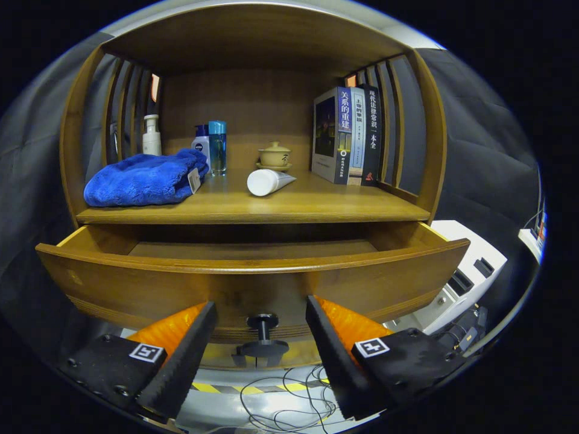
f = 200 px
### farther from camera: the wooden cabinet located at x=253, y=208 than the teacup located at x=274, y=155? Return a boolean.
False

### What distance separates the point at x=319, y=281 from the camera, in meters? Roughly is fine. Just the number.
0.14

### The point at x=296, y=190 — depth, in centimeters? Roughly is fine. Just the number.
32

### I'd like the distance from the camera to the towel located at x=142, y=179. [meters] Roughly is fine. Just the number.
0.19

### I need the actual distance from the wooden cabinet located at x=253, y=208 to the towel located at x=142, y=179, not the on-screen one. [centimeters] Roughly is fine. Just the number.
15

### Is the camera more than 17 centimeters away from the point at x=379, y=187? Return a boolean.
True

